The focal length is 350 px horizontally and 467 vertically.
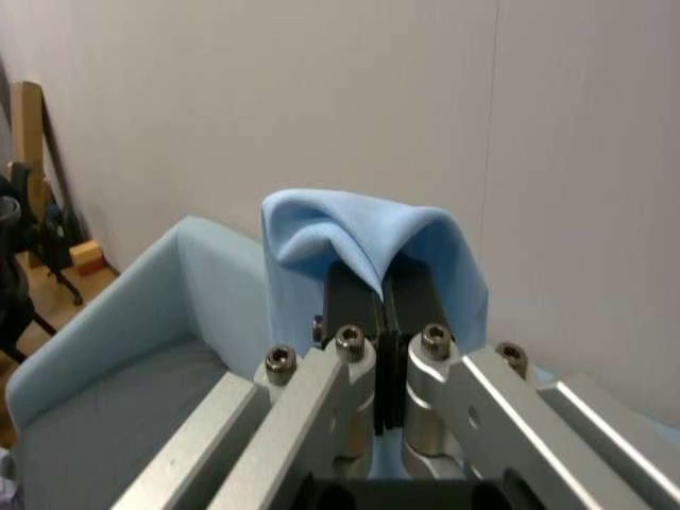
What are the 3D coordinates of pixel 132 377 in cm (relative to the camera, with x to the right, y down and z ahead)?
(-70.2, 30.8, 116.8)

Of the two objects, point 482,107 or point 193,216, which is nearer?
point 482,107

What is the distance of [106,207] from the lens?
241.7 centimetres

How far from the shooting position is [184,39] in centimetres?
120.5

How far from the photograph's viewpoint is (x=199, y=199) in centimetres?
142.4

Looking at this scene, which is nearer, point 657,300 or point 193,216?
point 657,300

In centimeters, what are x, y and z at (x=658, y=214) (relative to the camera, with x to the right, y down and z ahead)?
(45.6, -4.6, 48.4)

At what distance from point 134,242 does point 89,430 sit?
1370mm

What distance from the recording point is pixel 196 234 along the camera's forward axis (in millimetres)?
1280

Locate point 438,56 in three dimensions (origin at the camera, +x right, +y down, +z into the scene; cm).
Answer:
(18.8, -28.1, 64.0)

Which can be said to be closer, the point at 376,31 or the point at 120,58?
the point at 376,31

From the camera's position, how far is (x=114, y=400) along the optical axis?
3.576 ft

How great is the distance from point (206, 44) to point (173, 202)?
2.253 feet

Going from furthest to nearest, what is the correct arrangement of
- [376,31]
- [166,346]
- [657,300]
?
[166,346] > [376,31] > [657,300]

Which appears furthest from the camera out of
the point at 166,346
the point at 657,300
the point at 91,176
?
the point at 91,176

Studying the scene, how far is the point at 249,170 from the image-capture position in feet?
3.73

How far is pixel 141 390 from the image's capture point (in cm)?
111.3

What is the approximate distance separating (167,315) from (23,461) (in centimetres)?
49.9

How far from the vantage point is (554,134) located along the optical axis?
1.794 feet

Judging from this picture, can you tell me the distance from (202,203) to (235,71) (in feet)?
1.65

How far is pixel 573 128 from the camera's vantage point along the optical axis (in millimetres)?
528

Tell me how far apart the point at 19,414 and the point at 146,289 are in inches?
17.51

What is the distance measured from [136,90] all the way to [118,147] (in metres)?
0.50
